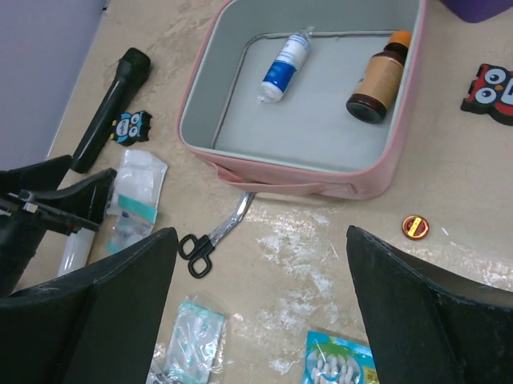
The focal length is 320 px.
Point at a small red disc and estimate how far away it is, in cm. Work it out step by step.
Pixel: (414, 227)
Endpoints: (415, 215), (415, 240)
Size in pixels = 240 - 215 = 25 px
Physical size ≈ 2.6 cm
Distance from the camera = focal length · physical size / size in pixels = 320 · 2.6 / 25 = 33.3 cm
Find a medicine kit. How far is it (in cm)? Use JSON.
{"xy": [289, 172], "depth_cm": 31.3}
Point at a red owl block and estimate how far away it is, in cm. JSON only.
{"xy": [490, 93], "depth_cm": 31.7}
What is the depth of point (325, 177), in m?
0.300
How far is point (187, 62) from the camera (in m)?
0.522
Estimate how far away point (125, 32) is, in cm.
61.1
